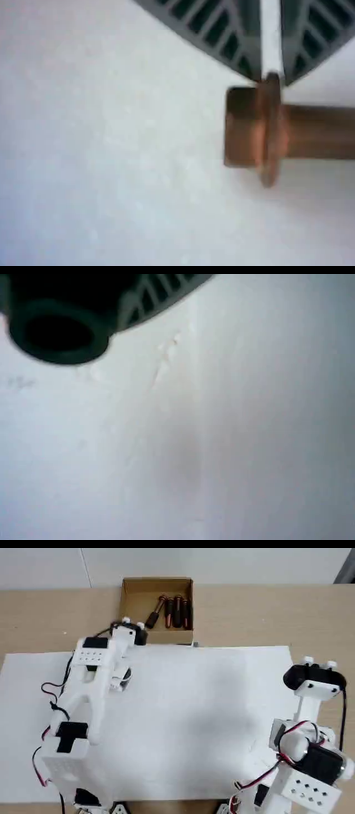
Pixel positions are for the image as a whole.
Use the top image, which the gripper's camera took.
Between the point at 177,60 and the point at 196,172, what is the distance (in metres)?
0.065

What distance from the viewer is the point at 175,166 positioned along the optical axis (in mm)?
165

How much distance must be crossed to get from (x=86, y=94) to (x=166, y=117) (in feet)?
0.144

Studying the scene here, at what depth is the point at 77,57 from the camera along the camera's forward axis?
0.473 ft

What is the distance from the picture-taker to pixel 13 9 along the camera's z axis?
13.7 centimetres

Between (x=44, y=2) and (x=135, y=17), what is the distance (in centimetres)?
4.3

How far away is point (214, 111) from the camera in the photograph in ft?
0.491

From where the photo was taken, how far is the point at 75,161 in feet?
0.554

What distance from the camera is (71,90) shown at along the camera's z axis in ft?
0.497

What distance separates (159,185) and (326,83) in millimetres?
107

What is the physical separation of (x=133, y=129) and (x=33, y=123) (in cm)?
5.7

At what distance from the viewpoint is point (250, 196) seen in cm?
16.8

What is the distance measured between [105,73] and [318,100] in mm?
110

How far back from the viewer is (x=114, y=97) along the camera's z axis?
0.496 ft

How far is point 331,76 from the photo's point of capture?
0.450 ft

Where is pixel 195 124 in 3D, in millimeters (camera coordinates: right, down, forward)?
(10, -5, 153)

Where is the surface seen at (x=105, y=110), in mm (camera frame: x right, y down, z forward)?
(-39, -12, 155)

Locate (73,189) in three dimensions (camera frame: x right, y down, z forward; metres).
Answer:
(-0.064, 0.035, 0.177)
